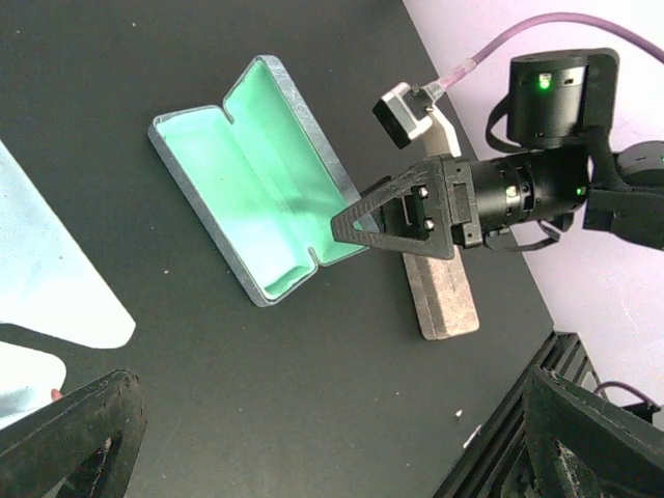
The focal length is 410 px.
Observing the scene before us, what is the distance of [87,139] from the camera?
271 mm

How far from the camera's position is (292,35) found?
46.0 cm

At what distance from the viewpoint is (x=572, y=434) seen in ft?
0.260

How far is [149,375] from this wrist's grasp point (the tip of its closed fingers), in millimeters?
196

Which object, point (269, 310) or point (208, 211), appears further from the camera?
point (269, 310)

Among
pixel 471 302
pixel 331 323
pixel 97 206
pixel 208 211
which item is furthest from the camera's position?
pixel 471 302

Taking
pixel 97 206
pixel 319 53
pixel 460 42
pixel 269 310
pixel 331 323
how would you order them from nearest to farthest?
pixel 97 206
pixel 269 310
pixel 331 323
pixel 319 53
pixel 460 42

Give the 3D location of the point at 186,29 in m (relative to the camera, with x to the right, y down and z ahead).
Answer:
(-0.131, -0.198, 0.360)

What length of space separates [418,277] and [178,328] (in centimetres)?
25.7

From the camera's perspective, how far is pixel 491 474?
1.397ft

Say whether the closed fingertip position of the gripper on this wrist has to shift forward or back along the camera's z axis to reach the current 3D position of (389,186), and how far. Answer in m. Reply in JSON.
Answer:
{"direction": "forward", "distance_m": 0.166}

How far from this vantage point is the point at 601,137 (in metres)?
0.276

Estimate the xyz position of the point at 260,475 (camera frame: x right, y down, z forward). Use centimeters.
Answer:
(-4.9, 15.1, 27.3)

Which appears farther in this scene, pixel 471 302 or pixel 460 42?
pixel 460 42

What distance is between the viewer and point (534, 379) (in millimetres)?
95

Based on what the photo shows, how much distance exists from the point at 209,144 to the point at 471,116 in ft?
1.854

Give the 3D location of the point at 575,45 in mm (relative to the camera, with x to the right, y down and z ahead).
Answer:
(370, -317, 617)

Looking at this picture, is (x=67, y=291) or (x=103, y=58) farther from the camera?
(x=103, y=58)

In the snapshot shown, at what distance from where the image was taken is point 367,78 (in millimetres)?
537

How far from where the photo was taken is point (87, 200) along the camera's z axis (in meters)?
0.259

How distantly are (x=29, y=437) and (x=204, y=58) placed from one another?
14.48 inches

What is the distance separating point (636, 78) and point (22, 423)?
2.501ft

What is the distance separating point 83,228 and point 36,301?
51mm

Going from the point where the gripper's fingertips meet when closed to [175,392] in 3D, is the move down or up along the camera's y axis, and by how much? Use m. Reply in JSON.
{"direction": "down", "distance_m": 0.055}

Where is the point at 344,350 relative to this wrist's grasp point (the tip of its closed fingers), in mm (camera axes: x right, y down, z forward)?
(10, 53, 262)

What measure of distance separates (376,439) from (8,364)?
0.267 meters

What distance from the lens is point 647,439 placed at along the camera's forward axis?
6.3 centimetres
